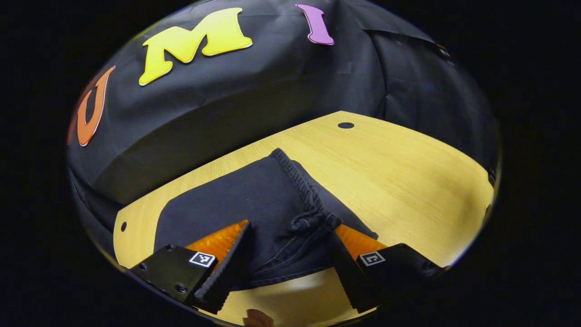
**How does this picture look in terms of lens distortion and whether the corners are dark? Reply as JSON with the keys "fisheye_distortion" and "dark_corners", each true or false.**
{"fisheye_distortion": true, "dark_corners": true}

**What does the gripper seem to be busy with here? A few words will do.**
Handling dark fabric with a drawstring

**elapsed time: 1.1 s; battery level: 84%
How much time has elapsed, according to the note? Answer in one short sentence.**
The elapsed time is 1.1 s.

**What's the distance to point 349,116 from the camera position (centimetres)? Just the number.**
42.7

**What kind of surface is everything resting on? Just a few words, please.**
A light wood-look tabletop

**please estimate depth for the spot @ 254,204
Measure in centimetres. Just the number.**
19.3

